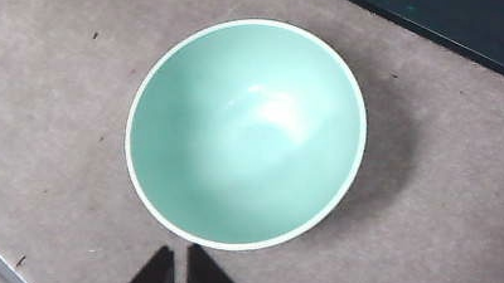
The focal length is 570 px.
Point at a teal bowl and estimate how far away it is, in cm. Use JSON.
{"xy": [247, 126], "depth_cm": 33.7}
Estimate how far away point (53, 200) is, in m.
0.36
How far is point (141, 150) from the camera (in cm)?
30.7
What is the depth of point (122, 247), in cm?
34.0
